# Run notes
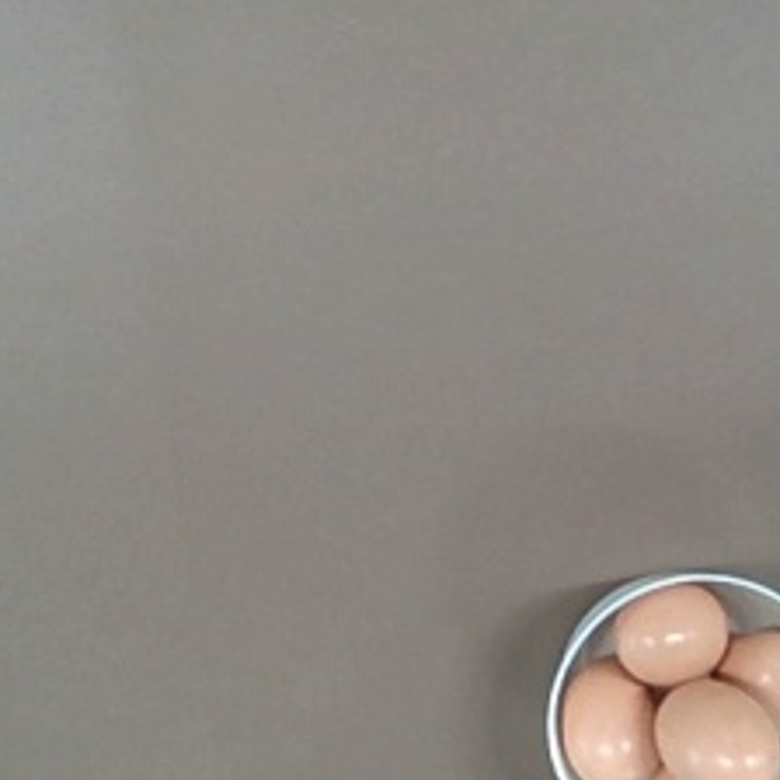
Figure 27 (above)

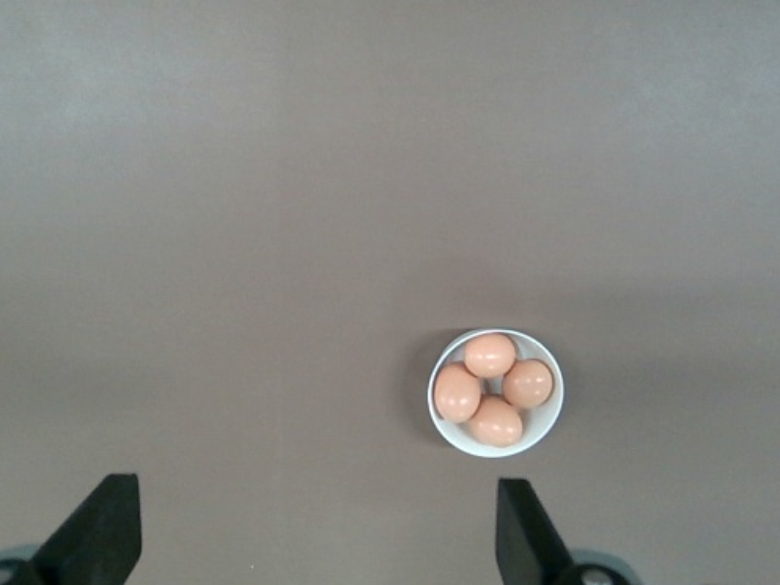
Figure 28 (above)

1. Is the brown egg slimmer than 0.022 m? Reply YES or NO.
NO
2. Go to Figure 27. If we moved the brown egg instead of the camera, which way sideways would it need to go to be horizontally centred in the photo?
left
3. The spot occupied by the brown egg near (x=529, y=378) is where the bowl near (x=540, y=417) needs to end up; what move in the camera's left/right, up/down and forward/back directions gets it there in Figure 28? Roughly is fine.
0.01 m left, 0.04 m up, 0.02 m back
